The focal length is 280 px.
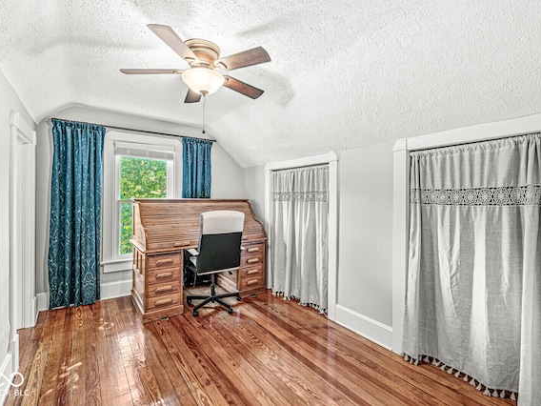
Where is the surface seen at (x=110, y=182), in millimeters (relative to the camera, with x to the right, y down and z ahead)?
(-2058, -265, 3672)

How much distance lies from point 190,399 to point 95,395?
2.14 ft

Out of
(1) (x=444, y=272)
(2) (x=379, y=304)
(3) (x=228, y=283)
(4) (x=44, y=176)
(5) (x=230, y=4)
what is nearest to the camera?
(5) (x=230, y=4)

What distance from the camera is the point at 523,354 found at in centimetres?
168

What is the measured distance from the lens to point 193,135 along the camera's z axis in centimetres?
422

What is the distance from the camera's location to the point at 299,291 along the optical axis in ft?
11.8

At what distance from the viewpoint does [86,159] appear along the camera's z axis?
3408 mm

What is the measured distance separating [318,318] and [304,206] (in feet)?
4.34

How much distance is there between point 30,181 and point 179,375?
2519 millimetres

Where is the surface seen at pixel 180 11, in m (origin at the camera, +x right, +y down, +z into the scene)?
(-0.52, -1.12, 1.65)

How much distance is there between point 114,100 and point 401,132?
120 inches

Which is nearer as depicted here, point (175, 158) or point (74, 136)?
point (74, 136)

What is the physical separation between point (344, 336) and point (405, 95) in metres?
2.21

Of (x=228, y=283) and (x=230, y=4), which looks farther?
(x=228, y=283)

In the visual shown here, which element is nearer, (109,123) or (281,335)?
(281,335)

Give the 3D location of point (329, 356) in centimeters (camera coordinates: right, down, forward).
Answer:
(50, 130, 234)

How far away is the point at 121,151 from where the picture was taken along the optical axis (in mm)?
3719

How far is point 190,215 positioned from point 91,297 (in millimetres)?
1514

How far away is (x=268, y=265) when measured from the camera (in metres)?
4.05

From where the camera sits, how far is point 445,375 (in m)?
2.08

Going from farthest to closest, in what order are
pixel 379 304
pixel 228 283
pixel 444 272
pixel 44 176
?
pixel 228 283, pixel 44 176, pixel 379 304, pixel 444 272

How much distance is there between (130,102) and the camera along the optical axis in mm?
3246

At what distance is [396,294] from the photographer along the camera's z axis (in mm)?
2430
